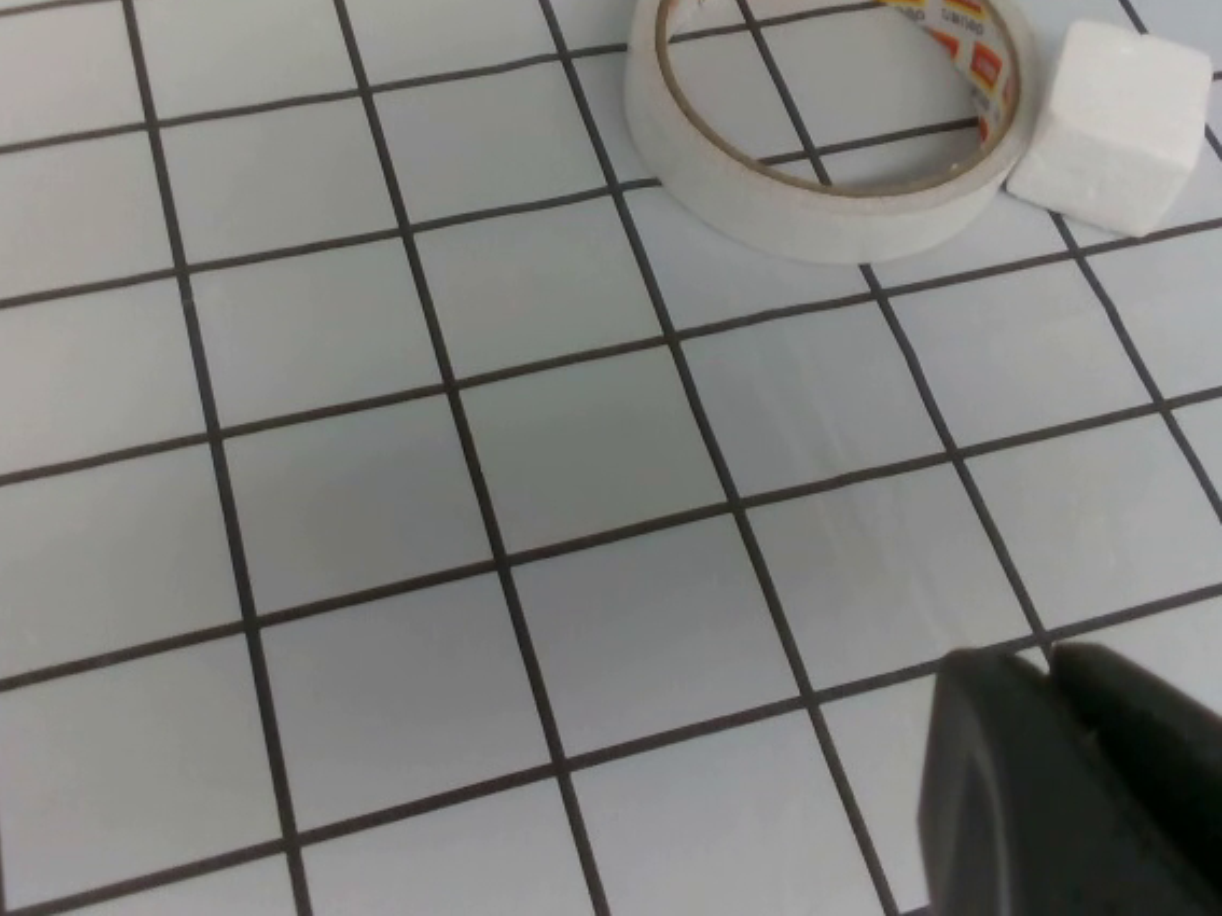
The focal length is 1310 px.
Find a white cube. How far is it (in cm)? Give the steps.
Position in the image: (1113, 91)
Edge pixels: (1082, 221), (1155, 37)
Span in the image = √((1155 − 1082)² + (221 − 37)²) = 198 px
Physical span ≈ 5.0 cm
Depth = focal length × physical span ÷ span in the image = 1310 × 5.0 ÷ 198 = 33.1 cm
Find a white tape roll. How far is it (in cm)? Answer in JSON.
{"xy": [824, 87], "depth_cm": 35.5}
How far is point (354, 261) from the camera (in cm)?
31.2
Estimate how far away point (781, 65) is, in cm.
35.8
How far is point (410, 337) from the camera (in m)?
0.303
